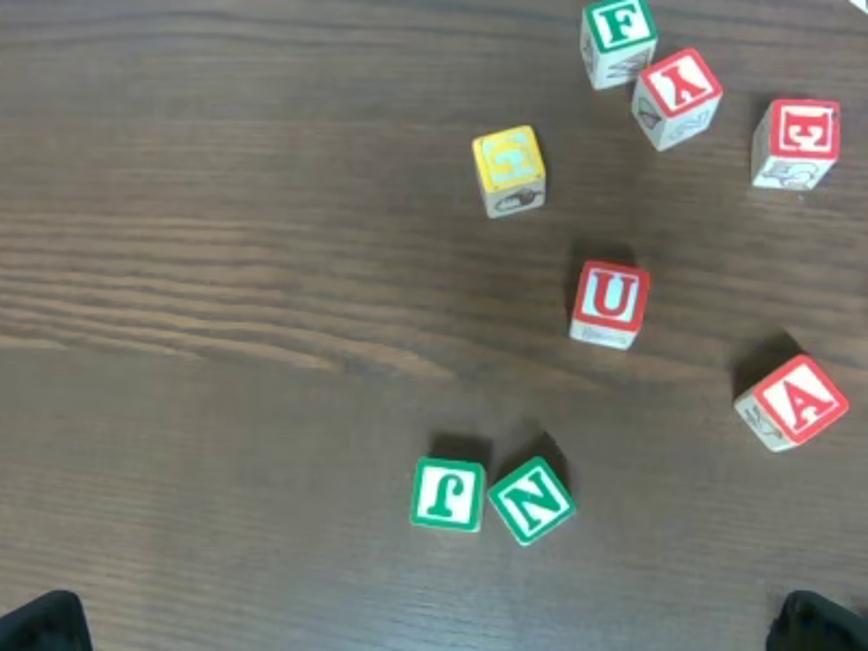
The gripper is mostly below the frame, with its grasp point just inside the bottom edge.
Say how the jaws should travel, in their own frame, to arrive at the green-framed cube at [617, 42]. I'd say 3.8 inches right, 2.9 inches up and 12.5 inches forward.
how much left or right till im lined up with the yellow block at [507, 150] I'd say 1.6 inches right.
My hand camera: how far up or down to the yellow block at [507, 150] from my aim? Roughly 1.0 inches up.
